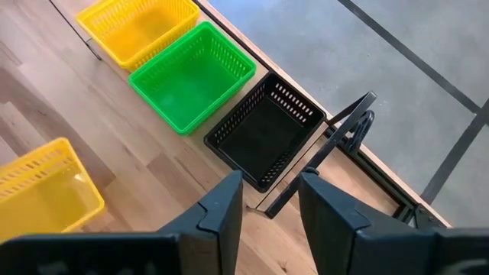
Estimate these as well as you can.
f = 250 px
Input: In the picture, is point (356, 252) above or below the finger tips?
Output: below
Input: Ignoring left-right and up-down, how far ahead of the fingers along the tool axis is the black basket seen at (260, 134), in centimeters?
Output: 29.8 cm
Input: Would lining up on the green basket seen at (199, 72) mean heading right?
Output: nope
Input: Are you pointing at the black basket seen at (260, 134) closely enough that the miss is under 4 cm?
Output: nope
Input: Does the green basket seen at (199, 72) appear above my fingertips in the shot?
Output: yep
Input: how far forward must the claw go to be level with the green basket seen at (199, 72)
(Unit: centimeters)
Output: 35.6 cm
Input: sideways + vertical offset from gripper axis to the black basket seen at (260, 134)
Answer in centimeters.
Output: right: 1.0 cm, down: 8.5 cm
